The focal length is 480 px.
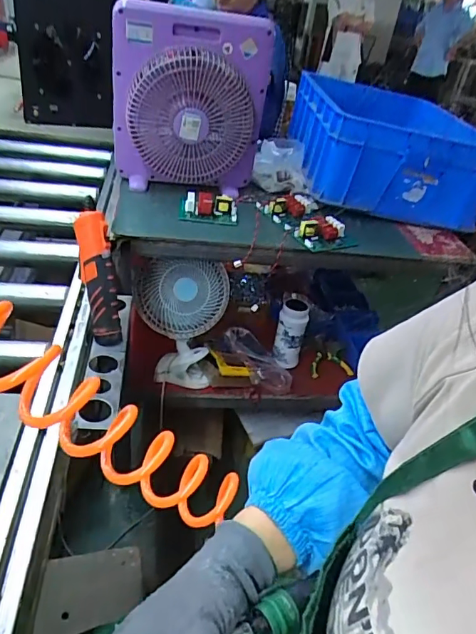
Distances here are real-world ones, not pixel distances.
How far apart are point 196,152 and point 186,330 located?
0.374m

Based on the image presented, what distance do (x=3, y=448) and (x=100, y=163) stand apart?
0.871 m

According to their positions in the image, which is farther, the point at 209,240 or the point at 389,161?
the point at 389,161

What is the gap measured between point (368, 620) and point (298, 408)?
106.0 cm

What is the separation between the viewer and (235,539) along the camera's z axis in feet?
1.117

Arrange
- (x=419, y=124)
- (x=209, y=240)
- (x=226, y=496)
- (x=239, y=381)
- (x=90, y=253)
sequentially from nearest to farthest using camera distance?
(x=226, y=496) → (x=90, y=253) → (x=209, y=240) → (x=419, y=124) → (x=239, y=381)

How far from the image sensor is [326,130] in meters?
1.054

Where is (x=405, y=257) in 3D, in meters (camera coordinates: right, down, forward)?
(0.350, -0.124, 0.994)

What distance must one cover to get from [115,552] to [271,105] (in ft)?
5.599

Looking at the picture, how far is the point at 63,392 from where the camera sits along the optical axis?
1.872 feet

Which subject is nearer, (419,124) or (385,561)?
(385,561)

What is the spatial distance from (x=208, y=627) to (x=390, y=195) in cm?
95.7

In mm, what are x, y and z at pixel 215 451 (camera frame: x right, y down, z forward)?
(-57, 344, 1220)

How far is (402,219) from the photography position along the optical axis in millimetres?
1060

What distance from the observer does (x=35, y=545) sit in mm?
437

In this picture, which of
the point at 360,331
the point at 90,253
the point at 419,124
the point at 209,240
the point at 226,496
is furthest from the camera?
the point at 360,331

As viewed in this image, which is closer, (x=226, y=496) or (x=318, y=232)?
(x=226, y=496)

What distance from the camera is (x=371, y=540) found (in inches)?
9.85

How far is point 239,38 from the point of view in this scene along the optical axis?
83.2 cm

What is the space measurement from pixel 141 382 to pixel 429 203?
75.3cm

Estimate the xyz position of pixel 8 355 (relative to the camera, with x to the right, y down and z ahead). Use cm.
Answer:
(-30.8, 5.1, 64.2)

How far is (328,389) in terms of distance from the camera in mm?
1190

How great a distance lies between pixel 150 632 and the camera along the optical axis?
0.962ft
